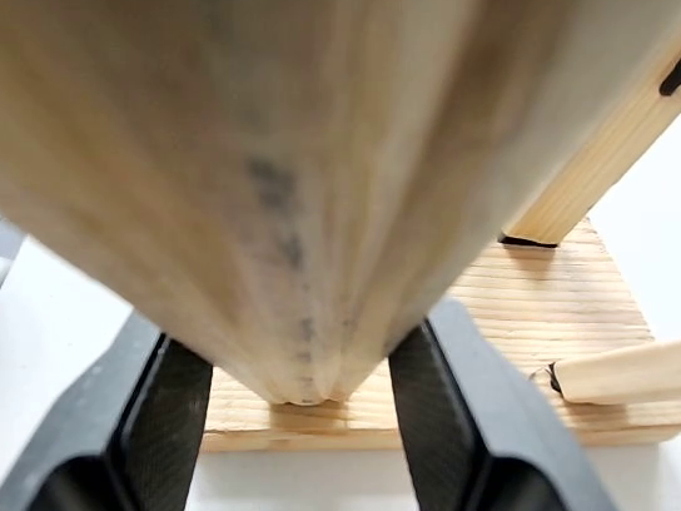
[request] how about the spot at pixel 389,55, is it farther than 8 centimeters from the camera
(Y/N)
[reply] N
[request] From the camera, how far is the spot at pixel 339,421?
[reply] 0.154 meters
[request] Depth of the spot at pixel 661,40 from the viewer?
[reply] 0.037 meters
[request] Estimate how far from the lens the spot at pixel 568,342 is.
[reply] 0.189 meters
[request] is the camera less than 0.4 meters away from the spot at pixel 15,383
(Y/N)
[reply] Y
